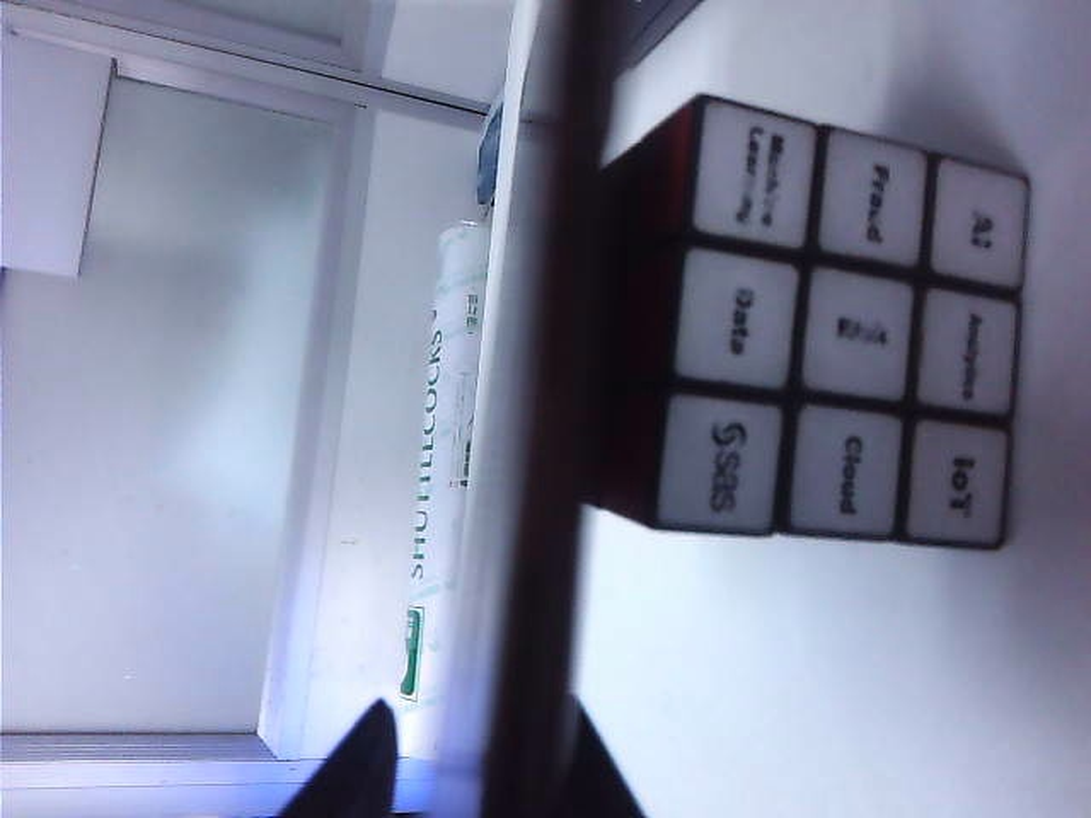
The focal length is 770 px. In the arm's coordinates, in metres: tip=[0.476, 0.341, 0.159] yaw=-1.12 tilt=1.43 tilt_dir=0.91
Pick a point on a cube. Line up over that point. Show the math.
Cube: pixel (960, 460)
Spot straight below the gripper: (993, 748)
Gap right in the image ~ 0.021 m (measured in the arm's xy plane; from this camera angle, the point appears left of the landing spot)
Gap up in the image ~ 0.036 m
Image right, in the arm's axes = (cos(yaw), sin(yaw)) = (cos(-1.12), sin(-1.12)) = (0.436, -0.900)
Image up, in the arm's axes = (-sin(yaw), cos(yaw)) = (0.900, 0.436)
Move = gap right * image right + gap up * image up = 0.021 * (0.436, -0.900) + 0.036 * (0.900, 0.436) = (0.042, -0.003) m
Goal = tip + move = (0.476, 0.341) + (0.042, -0.003) = (0.518, 0.338) m
Distance to move = sqrt(0.042**2 + (-0.003)**2) = 0.042 m
Lined up before the move (within 0.02 m)? 0.042 >= 0.02, so no
